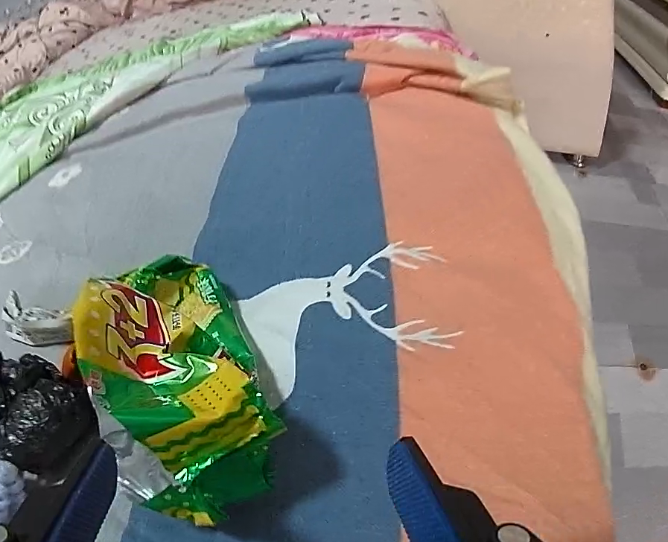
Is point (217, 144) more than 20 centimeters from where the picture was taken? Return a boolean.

True

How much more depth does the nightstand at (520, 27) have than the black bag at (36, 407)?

About 69.5 centimeters

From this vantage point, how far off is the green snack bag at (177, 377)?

About 15.7 centimeters

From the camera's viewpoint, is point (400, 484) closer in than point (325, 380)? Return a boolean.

True

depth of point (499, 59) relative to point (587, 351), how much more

About 73.5 centimeters

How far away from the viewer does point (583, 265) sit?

About 29.0 centimeters

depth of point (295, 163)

About 36.0 centimeters

